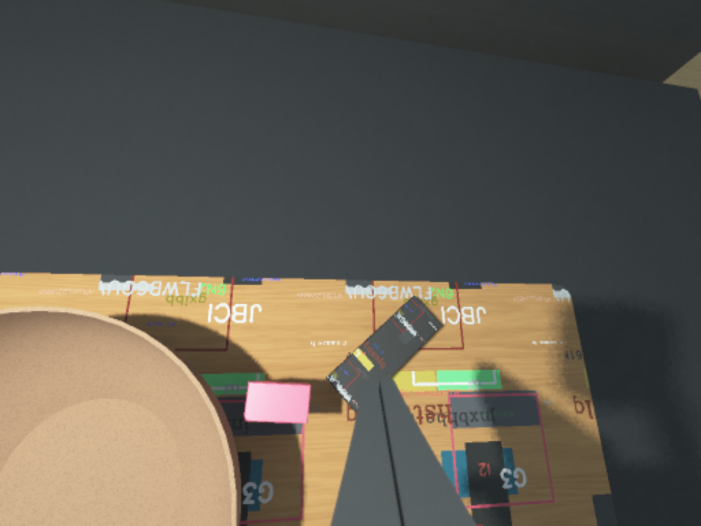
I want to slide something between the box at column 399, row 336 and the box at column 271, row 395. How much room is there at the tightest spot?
16mm

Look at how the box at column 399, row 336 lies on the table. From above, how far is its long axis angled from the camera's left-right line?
42°

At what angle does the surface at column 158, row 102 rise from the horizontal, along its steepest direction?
0°

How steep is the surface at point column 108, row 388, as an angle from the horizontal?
35°

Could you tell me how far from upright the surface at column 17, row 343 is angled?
23°

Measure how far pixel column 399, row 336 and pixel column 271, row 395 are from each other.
134mm

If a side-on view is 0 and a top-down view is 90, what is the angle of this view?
71°

